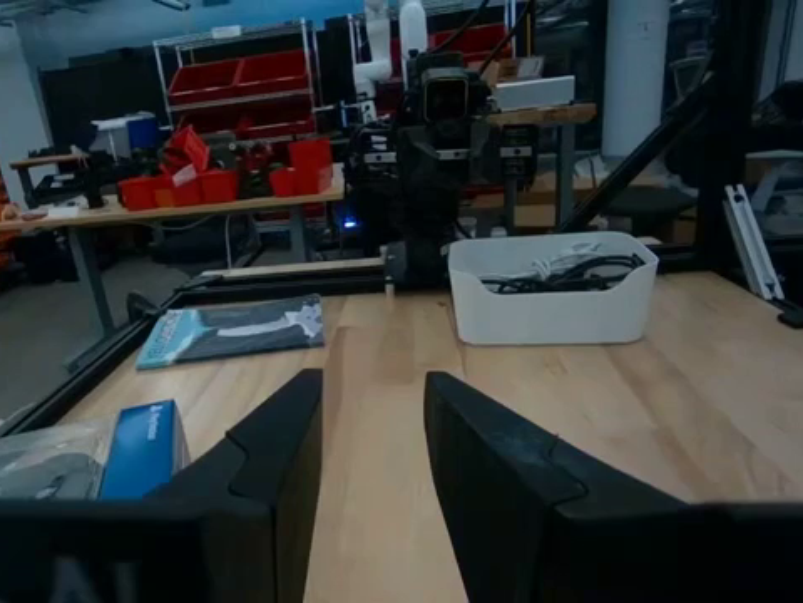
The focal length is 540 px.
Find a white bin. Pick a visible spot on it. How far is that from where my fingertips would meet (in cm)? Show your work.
Where the fingertips would meet: pixel (383, 401), depth: about 11.0 cm
White bin: pixel (588, 317), depth: about 52.7 cm
Forward = object depth - fingertip depth = 52.7 - 11.0 = 41.7 cm
Right of the fingertips: about 23.9 cm
Down from the fingertips: about -0.9 cm
Straight-line distance = sqrt(forward^2 + right^2 + down^2) = sqrt(41.7^2 + 23.9^2 + (-0.9)^2) = 48.1 cm
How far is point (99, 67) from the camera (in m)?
5.223
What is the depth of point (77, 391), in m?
0.575
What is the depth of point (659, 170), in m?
0.717
